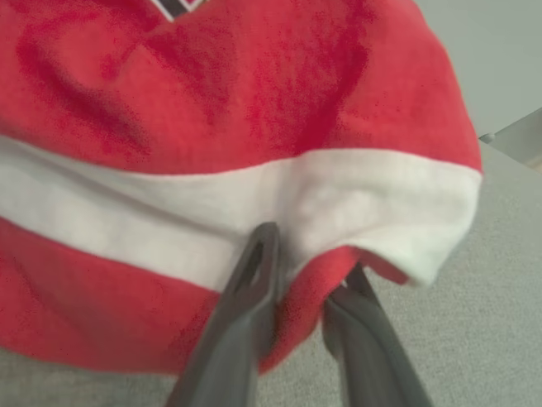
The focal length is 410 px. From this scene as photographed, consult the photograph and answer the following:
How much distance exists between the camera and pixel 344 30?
90 mm

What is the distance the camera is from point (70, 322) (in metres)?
0.103

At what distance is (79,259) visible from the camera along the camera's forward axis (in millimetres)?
94

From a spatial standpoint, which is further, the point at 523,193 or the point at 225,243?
the point at 523,193

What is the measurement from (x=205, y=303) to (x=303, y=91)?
0.177 feet

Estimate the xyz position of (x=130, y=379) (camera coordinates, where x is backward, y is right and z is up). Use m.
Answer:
(-0.117, -0.040, -0.051)

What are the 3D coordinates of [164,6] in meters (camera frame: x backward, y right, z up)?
(-0.094, -0.025, 0.046)

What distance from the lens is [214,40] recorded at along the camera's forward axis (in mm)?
88

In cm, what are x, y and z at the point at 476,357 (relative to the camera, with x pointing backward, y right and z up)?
(-23.1, 12.0, -9.0)

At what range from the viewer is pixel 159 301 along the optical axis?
0.308 ft

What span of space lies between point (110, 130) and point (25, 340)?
0.197 ft

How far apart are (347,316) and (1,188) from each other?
0.273ft

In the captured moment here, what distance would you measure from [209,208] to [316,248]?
2.6 centimetres

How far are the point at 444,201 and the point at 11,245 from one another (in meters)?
0.101

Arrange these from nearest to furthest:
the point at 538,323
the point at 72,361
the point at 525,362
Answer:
the point at 72,361 → the point at 525,362 → the point at 538,323

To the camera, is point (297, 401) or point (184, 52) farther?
point (297, 401)

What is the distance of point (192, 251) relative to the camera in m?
0.096

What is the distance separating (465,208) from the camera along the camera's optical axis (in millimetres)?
88

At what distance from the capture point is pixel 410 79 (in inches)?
3.56

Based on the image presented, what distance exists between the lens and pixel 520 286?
0.322m

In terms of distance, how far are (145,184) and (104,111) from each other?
0.70 inches

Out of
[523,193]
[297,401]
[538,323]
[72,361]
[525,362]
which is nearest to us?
[72,361]

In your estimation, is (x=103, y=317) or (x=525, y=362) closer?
(x=103, y=317)
